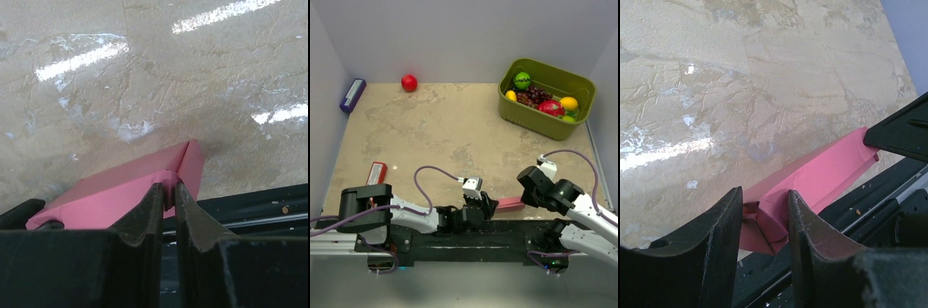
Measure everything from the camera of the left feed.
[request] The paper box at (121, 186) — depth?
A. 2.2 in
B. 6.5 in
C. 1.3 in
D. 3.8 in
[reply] B.
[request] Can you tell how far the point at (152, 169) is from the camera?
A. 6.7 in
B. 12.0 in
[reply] A.
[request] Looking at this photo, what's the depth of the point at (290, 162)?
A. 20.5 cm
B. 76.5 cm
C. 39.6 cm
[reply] A.
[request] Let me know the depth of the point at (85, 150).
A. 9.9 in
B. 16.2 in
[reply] A.
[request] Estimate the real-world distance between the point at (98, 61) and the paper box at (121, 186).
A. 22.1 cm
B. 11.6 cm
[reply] B.
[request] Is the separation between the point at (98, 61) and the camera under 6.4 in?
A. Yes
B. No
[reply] B.
